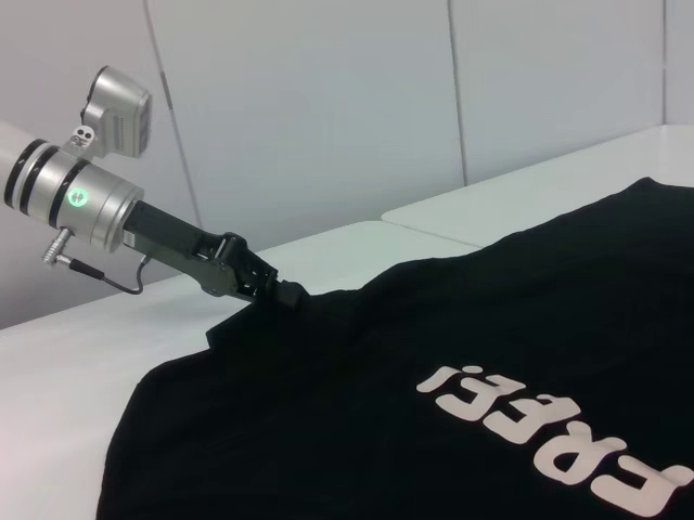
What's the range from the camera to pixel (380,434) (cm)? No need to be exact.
Its depth is about 39 centimetres.
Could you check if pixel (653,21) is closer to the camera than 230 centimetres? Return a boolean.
True
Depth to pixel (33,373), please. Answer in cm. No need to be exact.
56 centimetres from the camera.
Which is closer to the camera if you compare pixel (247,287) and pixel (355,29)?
Looks like pixel (247,287).
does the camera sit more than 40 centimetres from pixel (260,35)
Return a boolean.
True
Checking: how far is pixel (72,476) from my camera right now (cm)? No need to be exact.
41 centimetres.
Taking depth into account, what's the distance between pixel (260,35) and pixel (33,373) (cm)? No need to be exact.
~48 centimetres
